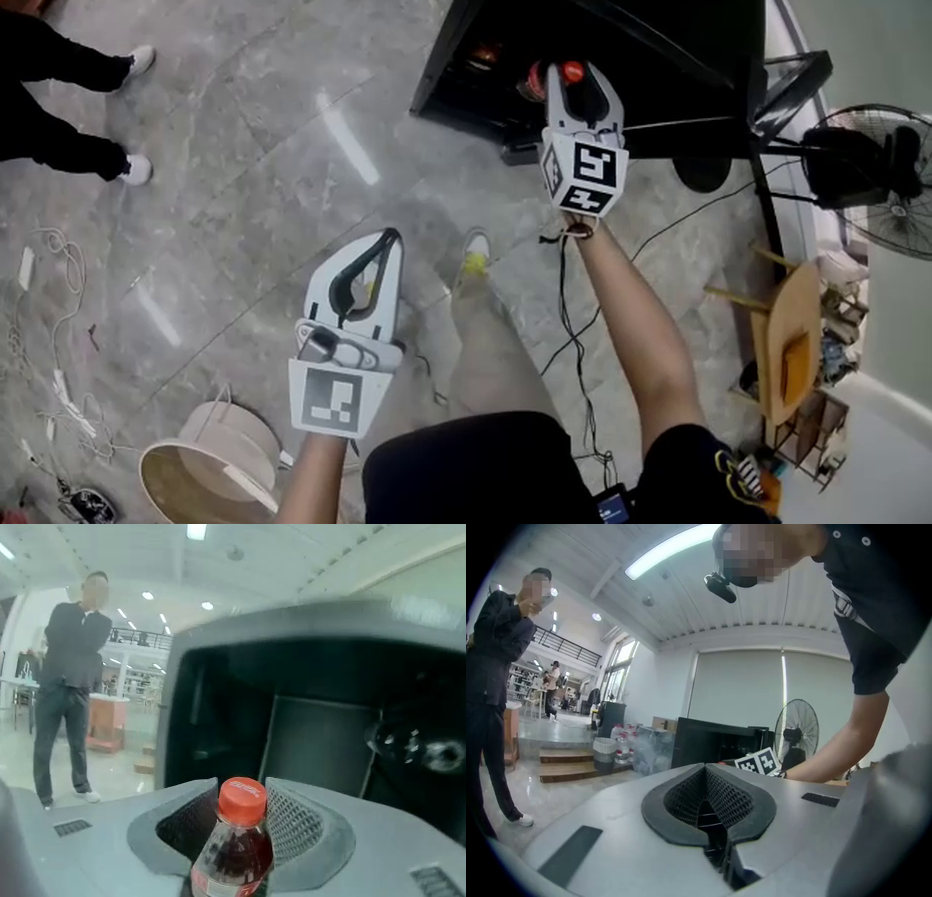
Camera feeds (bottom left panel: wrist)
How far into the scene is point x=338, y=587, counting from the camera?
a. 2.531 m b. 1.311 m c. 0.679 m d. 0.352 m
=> b.
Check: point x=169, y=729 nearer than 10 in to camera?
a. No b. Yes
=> b.
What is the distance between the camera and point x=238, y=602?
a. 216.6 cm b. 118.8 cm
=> a.
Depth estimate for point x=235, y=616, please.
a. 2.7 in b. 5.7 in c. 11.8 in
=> b.
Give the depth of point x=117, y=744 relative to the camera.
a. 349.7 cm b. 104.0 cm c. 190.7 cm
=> c.
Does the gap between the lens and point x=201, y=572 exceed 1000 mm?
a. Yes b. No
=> a.
